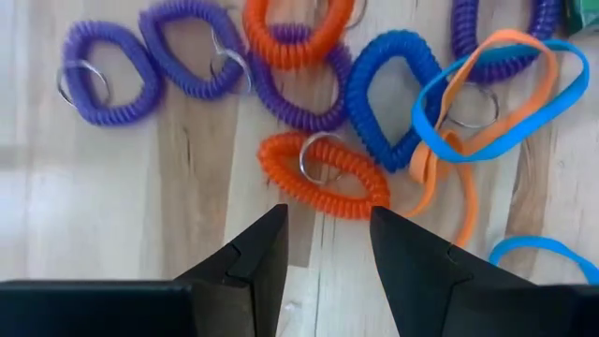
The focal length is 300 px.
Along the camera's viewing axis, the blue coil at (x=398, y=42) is 124 mm out.
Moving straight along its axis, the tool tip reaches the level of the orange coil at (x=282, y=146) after 41 mm.
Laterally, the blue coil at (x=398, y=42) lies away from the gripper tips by 29 mm right.
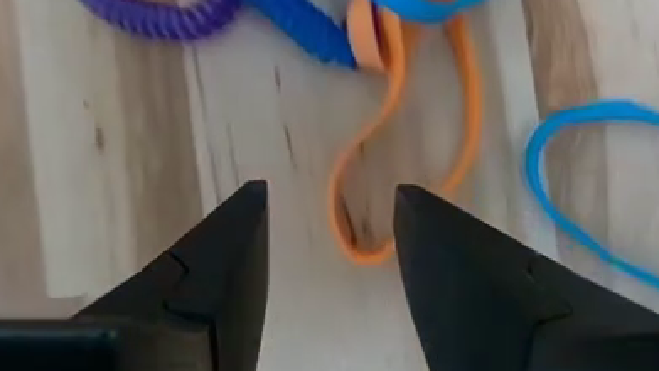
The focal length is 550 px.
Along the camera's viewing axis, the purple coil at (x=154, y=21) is 138 mm out.
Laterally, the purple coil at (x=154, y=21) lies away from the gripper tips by 42 mm left.
